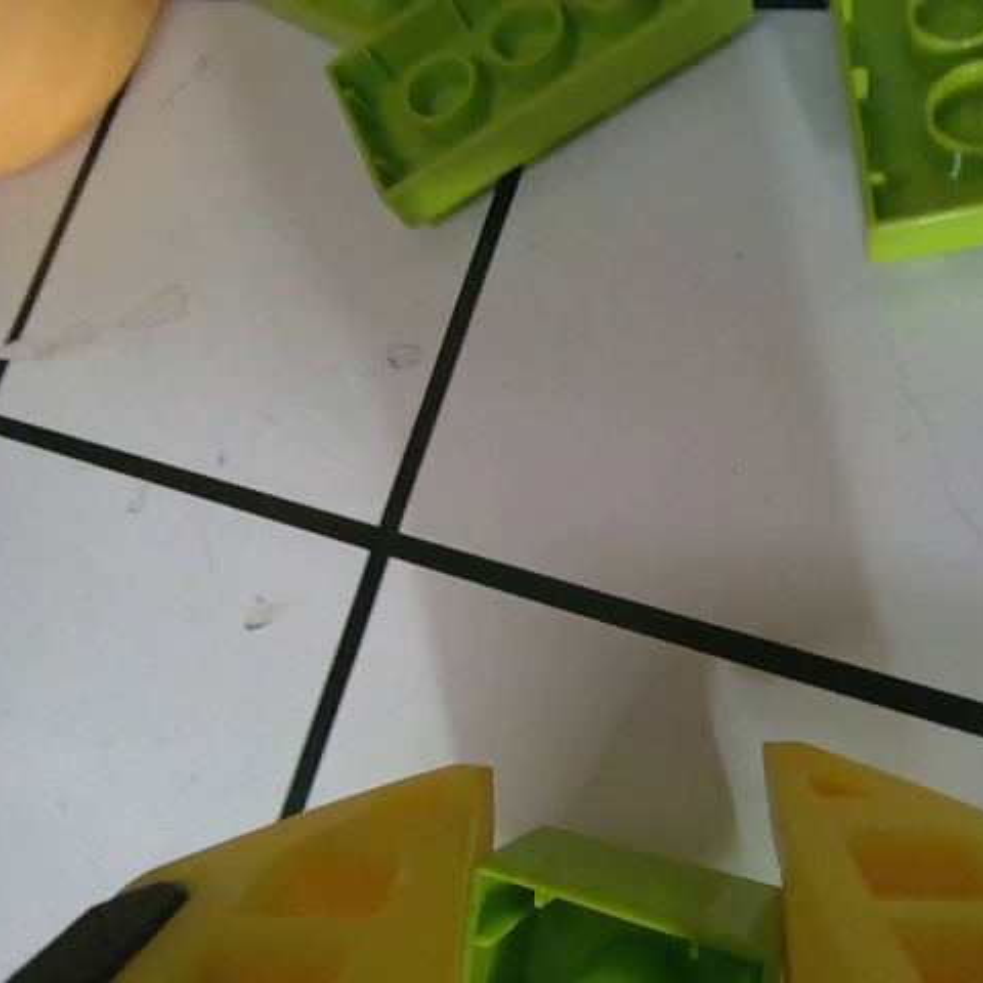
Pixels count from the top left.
Suppose a straight sweep across the picture passes the long lime green brick at [465, 87] and then the lime green lego at [693, 932]. Does it end on the right or left side?
right

The long lime green brick at [465, 87] is not as close as the lime green lego at [693, 932] to which side edge of the photo, right or left?
right

If the photo were a map with north at the top, would the lime green lego at [693, 932] be north of the long lime green brick at [465, 87]?
no

Would the long lime green brick at [465, 87] need a longer hook than the lime green lego at [693, 932] to pull it in to the camera?
yes

